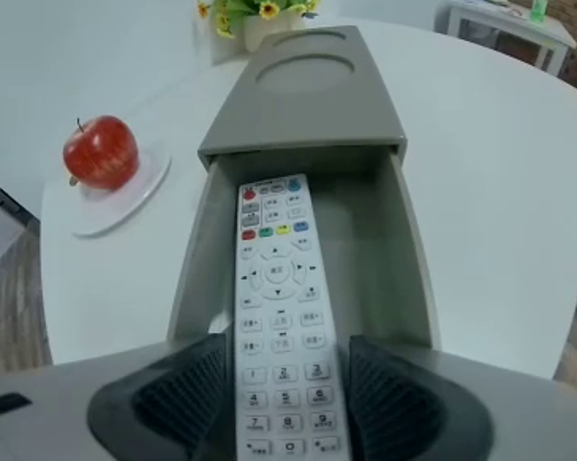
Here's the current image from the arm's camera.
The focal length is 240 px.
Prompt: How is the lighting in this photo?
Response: The scene is brightly and fairly evenly lit.

Prompt: The white remote control located at (286, 343) or the spot at (169, 67), farther from camera?
Response: the spot at (169, 67)

Prompt: What's the depth of the grey container located at (302, 97) in this frame (centimetres)?
Response: ~14.8 centimeters

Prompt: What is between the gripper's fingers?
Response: A white remote control

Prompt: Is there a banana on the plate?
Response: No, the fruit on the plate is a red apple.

